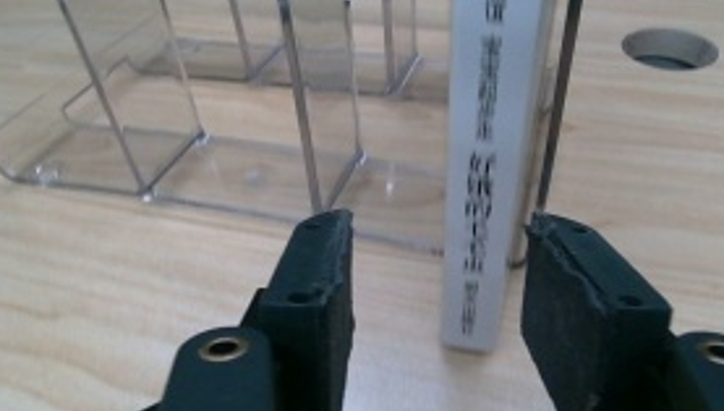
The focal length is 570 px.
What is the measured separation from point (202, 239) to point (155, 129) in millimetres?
51

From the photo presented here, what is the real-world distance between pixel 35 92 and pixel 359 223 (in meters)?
0.17

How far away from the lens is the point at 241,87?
0.32m

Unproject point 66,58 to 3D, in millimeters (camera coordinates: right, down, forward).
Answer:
(-141, -70, 283)

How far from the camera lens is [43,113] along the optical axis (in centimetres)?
28.1

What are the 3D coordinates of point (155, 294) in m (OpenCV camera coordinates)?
(-0.075, 0.033, 0.210)

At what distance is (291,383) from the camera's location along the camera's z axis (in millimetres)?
76

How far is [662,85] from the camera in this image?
282 mm

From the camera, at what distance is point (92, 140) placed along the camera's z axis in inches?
11.42

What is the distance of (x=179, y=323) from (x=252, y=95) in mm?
150

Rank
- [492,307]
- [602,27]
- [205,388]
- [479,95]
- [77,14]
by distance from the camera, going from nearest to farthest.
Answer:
[205,388], [479,95], [492,307], [77,14], [602,27]

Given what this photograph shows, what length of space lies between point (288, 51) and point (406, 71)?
0.14 m

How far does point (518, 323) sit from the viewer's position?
0.18m

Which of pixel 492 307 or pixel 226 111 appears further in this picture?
pixel 226 111

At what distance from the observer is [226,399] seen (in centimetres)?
6.2

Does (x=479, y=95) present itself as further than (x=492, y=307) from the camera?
No

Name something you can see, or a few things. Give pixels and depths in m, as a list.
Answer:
- white book (500, 124): 0.125 m

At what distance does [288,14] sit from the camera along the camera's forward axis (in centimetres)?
16.7
